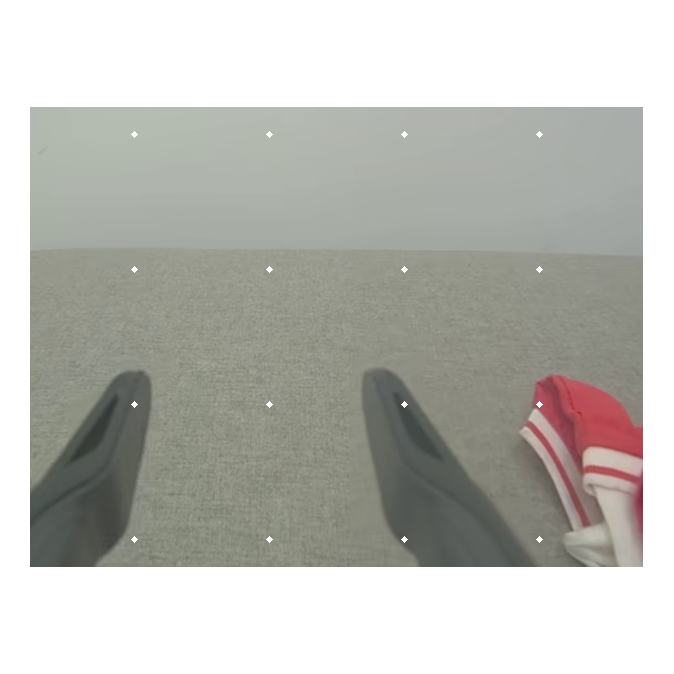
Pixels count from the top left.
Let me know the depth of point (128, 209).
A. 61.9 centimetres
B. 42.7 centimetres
A
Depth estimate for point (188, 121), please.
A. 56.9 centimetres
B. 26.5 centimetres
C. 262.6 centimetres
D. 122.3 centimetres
A
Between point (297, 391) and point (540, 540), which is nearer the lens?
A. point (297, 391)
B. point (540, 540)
B
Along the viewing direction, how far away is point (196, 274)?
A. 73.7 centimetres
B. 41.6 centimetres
B
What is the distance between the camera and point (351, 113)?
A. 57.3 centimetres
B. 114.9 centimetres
A
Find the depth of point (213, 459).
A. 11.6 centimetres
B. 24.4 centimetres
B
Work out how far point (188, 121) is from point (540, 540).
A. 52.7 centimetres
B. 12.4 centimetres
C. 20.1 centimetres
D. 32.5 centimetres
A
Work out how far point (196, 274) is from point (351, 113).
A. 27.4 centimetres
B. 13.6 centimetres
A
